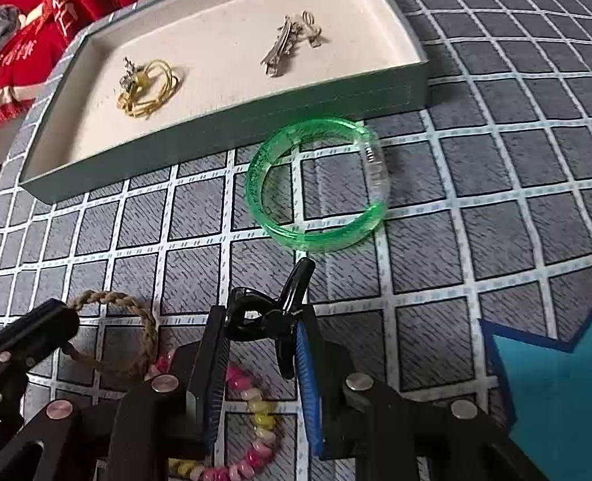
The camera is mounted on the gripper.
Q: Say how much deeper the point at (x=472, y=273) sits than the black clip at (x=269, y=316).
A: Approximately 3.4 cm
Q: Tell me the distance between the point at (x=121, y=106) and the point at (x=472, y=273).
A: Approximately 27.2 cm
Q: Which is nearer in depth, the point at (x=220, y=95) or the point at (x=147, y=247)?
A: The point at (x=147, y=247)
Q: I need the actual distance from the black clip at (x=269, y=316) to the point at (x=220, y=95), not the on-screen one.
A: Approximately 17.3 cm
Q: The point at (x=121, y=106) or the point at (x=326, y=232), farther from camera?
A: The point at (x=121, y=106)
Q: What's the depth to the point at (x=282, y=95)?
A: Approximately 16.7 cm
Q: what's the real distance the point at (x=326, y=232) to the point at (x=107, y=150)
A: Approximately 14.0 cm
